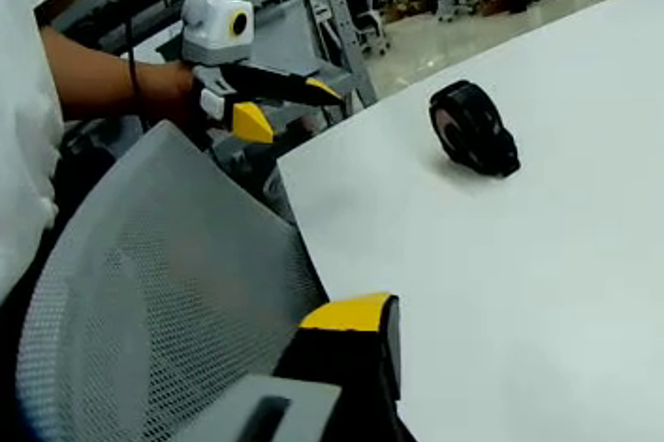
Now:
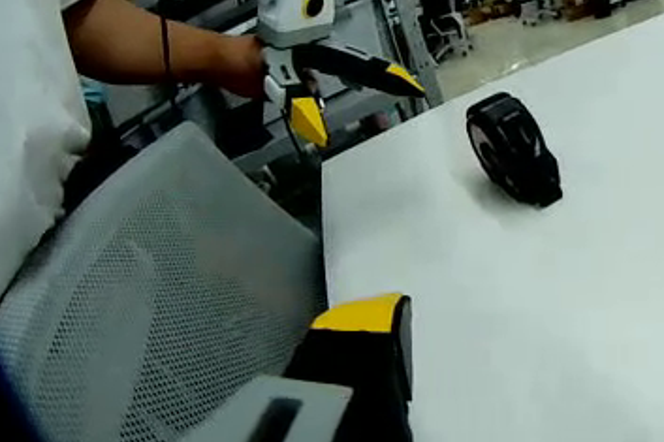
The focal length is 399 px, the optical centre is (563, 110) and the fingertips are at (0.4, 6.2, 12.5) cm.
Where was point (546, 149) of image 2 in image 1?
[503, 128]
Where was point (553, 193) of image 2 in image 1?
[513, 165]
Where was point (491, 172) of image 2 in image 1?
[454, 153]
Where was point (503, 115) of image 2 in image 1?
[467, 99]
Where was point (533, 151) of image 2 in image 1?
[493, 130]
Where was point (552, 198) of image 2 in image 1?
[511, 169]
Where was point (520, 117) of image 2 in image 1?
[481, 100]
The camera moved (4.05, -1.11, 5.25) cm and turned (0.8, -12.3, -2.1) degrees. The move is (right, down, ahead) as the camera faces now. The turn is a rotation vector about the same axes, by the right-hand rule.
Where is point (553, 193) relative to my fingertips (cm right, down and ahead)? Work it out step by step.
Same point in image 1: (513, 165)
Lens distortion: small
With the camera's turn undone = (513, 165) rotated by (-0.8, 12.3, 2.1) degrees = (597, 170)
Disparity in x = 597 − 553 = 44 px
Pixels from centre = 597 − 563 = 34 px
Depth = (focal length × move right − pixels from centre × move ahead) ÷ disparity = (399 × 4.05 − 34 × 5.25) ÷ 44 = (1615.95 − 178.5) ÷ 44 = 1437.45 ÷ 44 = 32.7 cm
Right of the camera = (x − centre x) × depth ÷ focal length = (553 − 563) × 32.7 ÷ 399 = -0.8 cm
Down from the camera = (y − centre y) × depth ÷ focal length = (193 − 110) × 32.7 ÷ 399 = 6.8 cm
From the fingertips = (right, down, depth) − fingertips = (-0.8, 6.8, 32.7) − (0.4, 6.2, 12.5) = (-1.2, 0.6, 20.2) cm
Is that point where the fingertips would close? no
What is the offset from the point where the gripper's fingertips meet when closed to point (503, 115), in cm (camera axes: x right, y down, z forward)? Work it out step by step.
Same point in image 1: (467, 99)
Lens distortion: small
With the camera's turn undone = (467, 99) rotated by (-0.8, 12.3, 2.1) degrees = (555, 103)
Disparity in x = 555 − 503 = 52 px
Pixels from centre = 555 − 563 = -8 px
Depth = (focal length × move right − pixels from centre × move ahead) ÷ disparity = (399 × 4.05 − (-8) × 5.25) ÷ 52 = (1615.95 − (-42)) ÷ 52 = 1657.95 ÷ 52 = 31.9 cm
Right of the camera = (x − centre x) × depth ÷ focal length = (503 − 563) × 31.9 ÷ 399 = -4.8 cm
Down from the camera = (y − centre y) × depth ÷ focal length = (115 − 110) × 31.9 ÷ 399 = 0.4 cm
From the fingertips = (right, down, depth) − fingertips = (-4.8, 0.4, 31.9) − (0.4, 6.2, 12.5) = (-5.2, -5.8, 19.4) cm
Is that point where the fingertips would close? no
